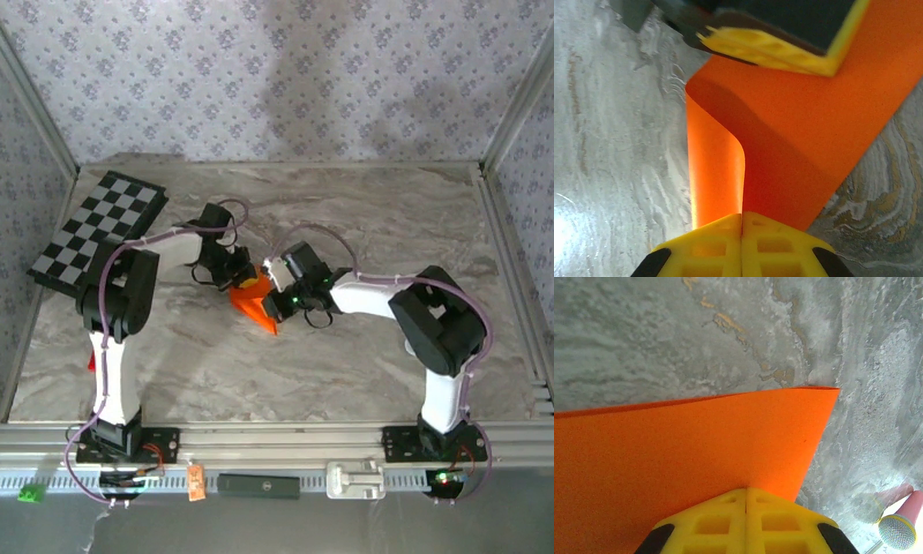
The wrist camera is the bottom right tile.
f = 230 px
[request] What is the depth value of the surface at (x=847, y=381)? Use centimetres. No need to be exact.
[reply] Somewhere near 10 centimetres.
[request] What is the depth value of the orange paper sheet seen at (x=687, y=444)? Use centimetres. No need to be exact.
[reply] Somewhere near 6 centimetres.
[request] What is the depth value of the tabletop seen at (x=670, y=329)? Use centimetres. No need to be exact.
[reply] Somewhere near 5 centimetres.
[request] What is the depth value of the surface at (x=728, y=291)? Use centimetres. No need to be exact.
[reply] Somewhere near 5 centimetres.
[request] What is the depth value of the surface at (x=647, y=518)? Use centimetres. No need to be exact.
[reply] Somewhere near 7 centimetres.
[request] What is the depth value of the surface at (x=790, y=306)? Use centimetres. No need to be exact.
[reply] Somewhere near 6 centimetres.
